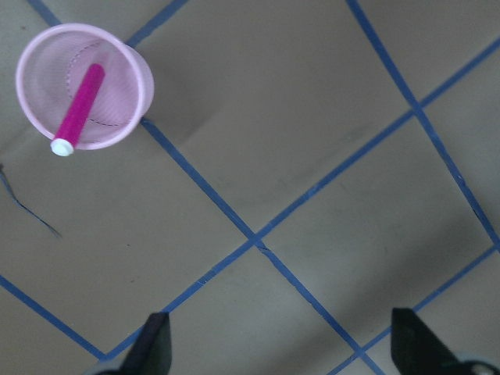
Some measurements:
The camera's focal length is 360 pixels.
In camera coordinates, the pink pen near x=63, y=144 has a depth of 0.261 m.
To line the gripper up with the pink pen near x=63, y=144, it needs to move 0.147 m to the left.
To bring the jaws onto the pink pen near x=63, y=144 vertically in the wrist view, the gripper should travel 0.077 m up.
